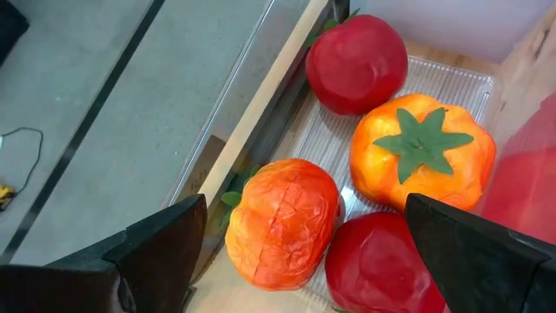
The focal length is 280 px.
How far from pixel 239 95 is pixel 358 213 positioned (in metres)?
0.123

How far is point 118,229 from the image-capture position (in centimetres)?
124.8

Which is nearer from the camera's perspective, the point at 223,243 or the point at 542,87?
the point at 542,87

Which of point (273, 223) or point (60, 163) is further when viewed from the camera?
point (60, 163)

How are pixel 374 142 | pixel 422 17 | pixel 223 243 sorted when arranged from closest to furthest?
1. pixel 374 142
2. pixel 422 17
3. pixel 223 243

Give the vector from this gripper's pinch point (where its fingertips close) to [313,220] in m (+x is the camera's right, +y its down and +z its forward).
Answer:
(0.007, 0.013, 0.040)

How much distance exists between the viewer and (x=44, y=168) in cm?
143.8

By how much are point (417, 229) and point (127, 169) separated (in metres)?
1.429

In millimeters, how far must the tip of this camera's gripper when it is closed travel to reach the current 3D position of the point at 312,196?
43

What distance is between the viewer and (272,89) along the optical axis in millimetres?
226

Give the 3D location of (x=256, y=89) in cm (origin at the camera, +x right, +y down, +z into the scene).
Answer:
(-2.0, -5.7, 22.9)

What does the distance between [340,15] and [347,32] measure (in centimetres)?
5.8

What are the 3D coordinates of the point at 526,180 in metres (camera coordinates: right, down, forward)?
(0.127, 0.011, 0.143)

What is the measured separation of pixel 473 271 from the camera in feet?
0.243

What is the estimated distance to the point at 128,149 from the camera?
132.9 cm

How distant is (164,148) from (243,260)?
1.235 m

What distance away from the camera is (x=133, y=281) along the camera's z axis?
2.50 inches

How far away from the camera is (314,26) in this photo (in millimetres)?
219

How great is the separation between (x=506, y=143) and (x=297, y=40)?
165 mm

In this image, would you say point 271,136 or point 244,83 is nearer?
point 244,83

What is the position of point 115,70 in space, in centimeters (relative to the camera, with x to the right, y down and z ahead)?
(-86.1, -46.4, 145.7)

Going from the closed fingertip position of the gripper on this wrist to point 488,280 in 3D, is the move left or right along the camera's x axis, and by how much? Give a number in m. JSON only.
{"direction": "right", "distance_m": 0.042}

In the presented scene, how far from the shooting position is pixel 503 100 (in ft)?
0.656

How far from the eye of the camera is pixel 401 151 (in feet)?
0.497

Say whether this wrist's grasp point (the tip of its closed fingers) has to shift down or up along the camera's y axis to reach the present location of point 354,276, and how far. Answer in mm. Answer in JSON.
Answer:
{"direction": "down", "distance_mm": 40}

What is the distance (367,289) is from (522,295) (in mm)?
86

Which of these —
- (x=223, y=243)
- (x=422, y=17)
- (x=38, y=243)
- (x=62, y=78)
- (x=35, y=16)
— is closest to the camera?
(x=422, y=17)
